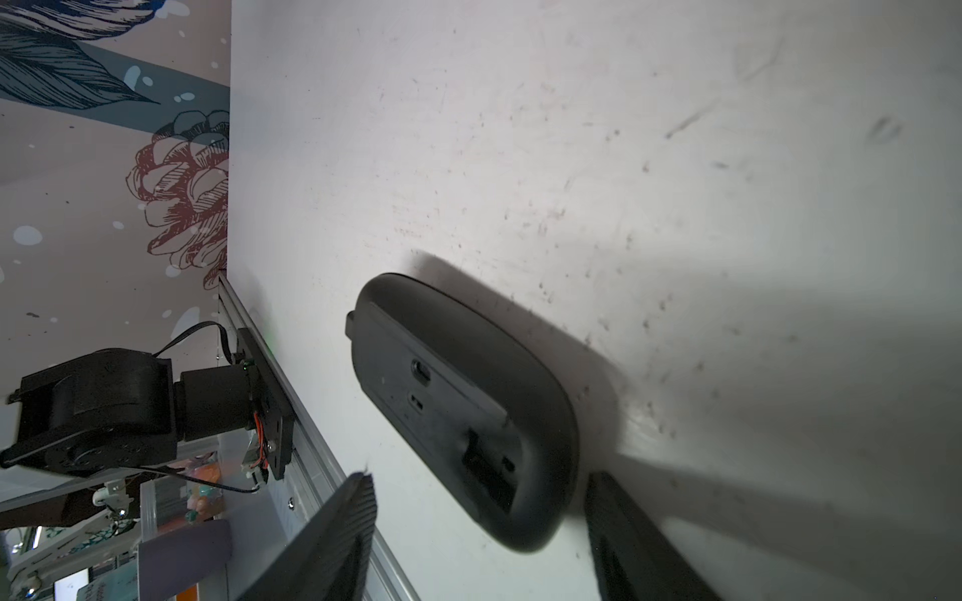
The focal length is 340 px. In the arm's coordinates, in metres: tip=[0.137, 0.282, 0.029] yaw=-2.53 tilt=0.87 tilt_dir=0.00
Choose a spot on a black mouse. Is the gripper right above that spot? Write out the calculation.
Black mouse: at (464, 406)
Going straight down, the gripper lands at: (488, 487)
Offset right in the picture ~ -0.006 m
Offset up in the picture ~ 0.020 m
Picture right, in the arm's axes = (cos(yaw), sin(yaw)) = (cos(-2.53), sin(-2.53)) = (-0.819, -0.574)
Picture up, in the arm's axes = (-sin(yaw), cos(yaw)) = (0.574, -0.819)
Move = offset right * picture right + offset up * picture up = -0.006 * (-0.819, -0.574) + 0.020 * (0.574, -0.819) = (0.016, -0.013) m
Target = tip + move = (0.137, 0.282) + (0.016, -0.013) = (0.153, 0.269) m
Distance to move = sqrt(0.016**2 + (-0.013)**2) = 0.021 m
Lined up (within 0.02 m)? 0.021 >= 0.02, so no
